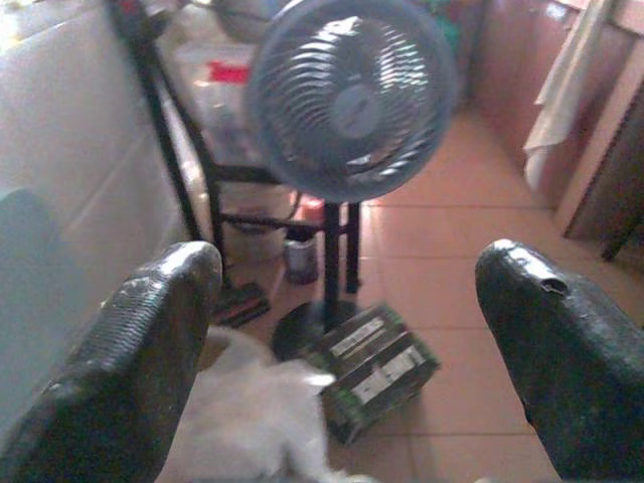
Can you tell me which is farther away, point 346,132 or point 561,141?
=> Point 561,141.
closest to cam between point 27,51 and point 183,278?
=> Point 183,278.
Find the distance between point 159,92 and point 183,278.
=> 833 millimetres.
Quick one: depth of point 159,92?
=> 799 millimetres.
